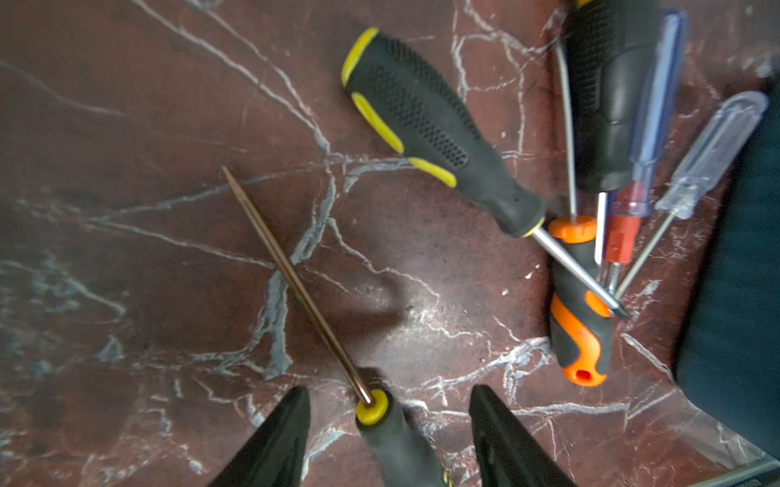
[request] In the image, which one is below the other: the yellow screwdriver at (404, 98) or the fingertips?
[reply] the fingertips
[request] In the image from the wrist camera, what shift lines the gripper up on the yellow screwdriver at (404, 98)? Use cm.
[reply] 0.4 to the right and 8.7 up
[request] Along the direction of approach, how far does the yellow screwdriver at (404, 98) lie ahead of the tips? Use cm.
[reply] 2.6
